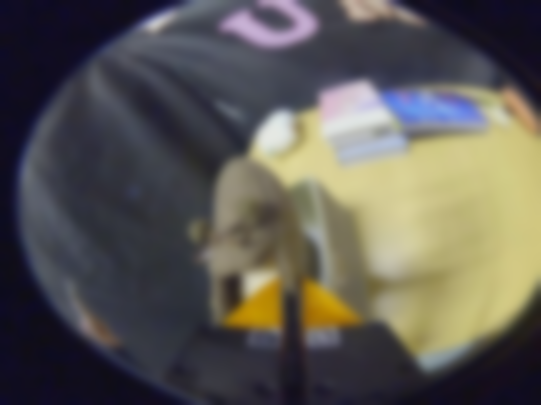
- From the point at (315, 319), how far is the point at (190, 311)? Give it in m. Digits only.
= 0.764
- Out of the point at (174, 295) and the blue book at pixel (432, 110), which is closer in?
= blue book at pixel (432, 110)
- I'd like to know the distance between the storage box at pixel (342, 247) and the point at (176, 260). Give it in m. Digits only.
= 0.631
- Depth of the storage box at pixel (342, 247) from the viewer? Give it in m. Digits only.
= 0.212
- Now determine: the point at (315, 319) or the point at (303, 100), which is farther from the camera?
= point at (303, 100)
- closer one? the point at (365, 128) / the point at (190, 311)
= point at (365, 128)
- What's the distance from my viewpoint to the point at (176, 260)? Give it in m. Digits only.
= 0.609
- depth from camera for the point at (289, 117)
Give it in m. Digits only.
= 0.545
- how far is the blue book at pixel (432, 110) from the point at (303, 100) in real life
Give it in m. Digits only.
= 0.598
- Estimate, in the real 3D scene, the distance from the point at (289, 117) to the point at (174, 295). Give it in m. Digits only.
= 0.848
